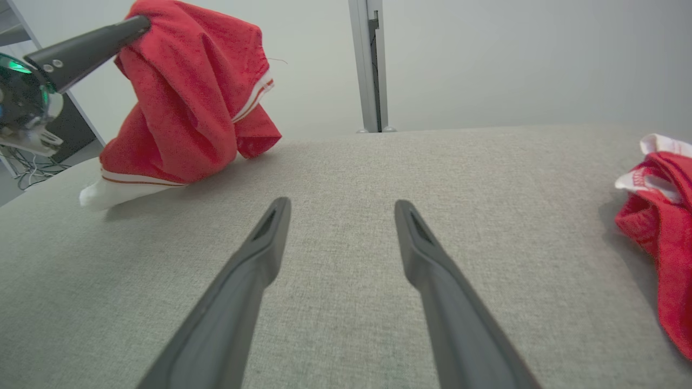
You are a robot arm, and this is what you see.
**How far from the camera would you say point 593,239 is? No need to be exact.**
Point 593,239 sits 0.18 meters from the camera.

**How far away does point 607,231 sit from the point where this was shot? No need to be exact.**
Measured from the camera, point 607,231 is 0.18 meters away.

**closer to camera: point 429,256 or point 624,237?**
Looking at point 429,256 and point 624,237, what sits nearer the lens is point 429,256.

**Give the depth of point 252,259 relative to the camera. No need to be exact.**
The estimated depth of point 252,259 from the camera is 0.08 meters.

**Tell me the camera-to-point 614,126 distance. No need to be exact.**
Looking through the camera, point 614,126 is about 0.30 meters away.

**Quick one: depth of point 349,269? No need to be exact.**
Along the camera's viewing axis, point 349,269 is 0.19 meters out.

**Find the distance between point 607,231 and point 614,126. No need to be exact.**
Straight-line distance, point 607,231 to point 614,126: 0.22 meters.

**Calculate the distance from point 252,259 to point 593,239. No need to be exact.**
Measured point to point, point 252,259 and point 593,239 are 0.23 meters apart.

